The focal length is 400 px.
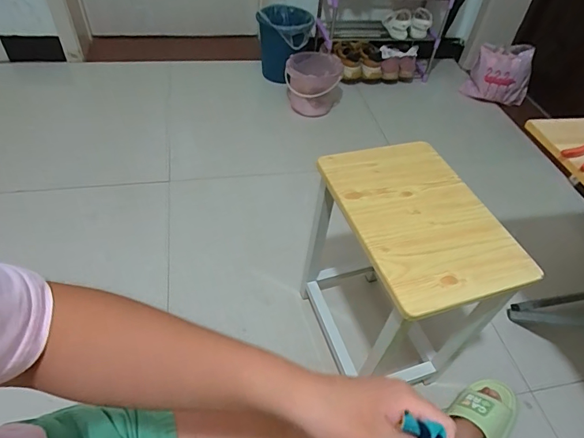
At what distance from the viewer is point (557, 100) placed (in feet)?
6.138

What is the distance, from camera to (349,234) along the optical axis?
1190mm

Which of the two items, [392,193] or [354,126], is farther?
[354,126]

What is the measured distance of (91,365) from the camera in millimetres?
304

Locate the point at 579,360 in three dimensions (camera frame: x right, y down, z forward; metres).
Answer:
(0.737, 0.364, 1.024)

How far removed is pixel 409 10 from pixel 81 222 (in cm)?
147.7

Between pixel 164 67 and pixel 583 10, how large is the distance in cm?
183.1

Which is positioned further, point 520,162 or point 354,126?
point 354,126

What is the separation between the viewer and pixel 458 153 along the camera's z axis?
182.9 centimetres

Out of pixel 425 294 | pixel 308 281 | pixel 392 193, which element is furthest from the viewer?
pixel 308 281

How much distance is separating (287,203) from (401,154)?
56.8 cm

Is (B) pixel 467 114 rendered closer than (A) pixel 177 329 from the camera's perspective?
No

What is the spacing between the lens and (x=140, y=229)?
1.285 m

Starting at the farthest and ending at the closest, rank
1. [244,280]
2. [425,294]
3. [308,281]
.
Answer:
[244,280] > [308,281] > [425,294]

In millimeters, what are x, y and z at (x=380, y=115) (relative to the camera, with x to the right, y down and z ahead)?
(416, -487, 1891)

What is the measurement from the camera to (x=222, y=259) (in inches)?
48.74

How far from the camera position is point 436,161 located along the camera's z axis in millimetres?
753

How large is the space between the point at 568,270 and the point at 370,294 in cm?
67.6

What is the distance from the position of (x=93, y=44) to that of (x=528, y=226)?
2.292m

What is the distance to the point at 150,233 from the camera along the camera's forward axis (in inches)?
50.80

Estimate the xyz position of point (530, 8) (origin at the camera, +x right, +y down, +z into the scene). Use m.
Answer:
(1.089, -0.961, 1.822)

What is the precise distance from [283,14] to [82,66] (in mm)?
920

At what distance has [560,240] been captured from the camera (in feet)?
4.196
